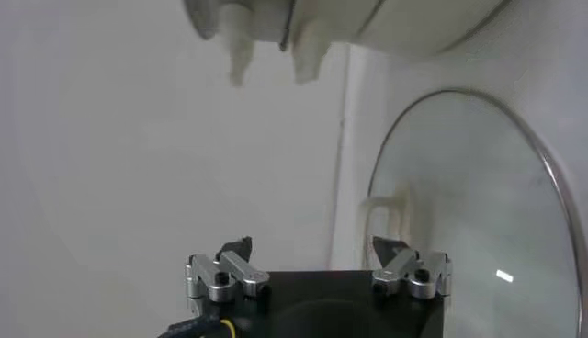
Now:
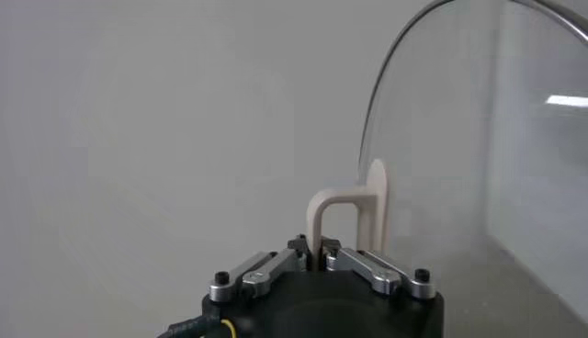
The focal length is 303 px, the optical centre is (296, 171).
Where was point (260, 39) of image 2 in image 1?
[135, 87]
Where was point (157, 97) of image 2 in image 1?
[6, 124]
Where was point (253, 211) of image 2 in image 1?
[105, 258]
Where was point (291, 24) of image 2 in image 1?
[169, 79]
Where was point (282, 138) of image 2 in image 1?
[147, 185]
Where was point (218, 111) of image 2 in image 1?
[79, 149]
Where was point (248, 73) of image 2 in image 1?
[119, 116]
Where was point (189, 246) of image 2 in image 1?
[18, 295]
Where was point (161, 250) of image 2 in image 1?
out of view
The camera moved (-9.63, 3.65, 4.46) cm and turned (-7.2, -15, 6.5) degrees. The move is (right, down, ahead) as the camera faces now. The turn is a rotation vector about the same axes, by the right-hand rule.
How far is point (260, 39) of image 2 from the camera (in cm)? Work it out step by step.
Same point in image 1: (135, 87)
Lens distortion: small
Without the rotation = (135, 87) rotated by (7.2, 15, -6.5) degrees = (212, 69)
Parallax in x = 212 − 260 = -48 px
Pixels from centre = 212 − 296 = -84 px
Depth = (focal length × move right − pixels from centre × move ahead) / parallax = (303 × (-9.63) − (-84) × 4.46) / (-48) = (-2917.89 − (-374.64)) / (-48) = -2543.25 / (-48) = 53.0 cm
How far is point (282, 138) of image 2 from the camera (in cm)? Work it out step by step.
Same point in image 1: (147, 185)
Lens distortion: small
Without the rotation = (147, 185) rotated by (7.2, 15, -6.5) degrees = (236, 158)
Parallax in x = 236 − 282 = -46 px
Pixels from centre = 236 − 296 = -60 px
Depth = (focal length × move right − pixels from centre × move ahead) / parallax = (303 × (-9.63) − (-60) × 4.46) / (-46) = (-2917.89 − (-267.6)) / (-46) = -2650.29 / (-46) = 57.6 cm
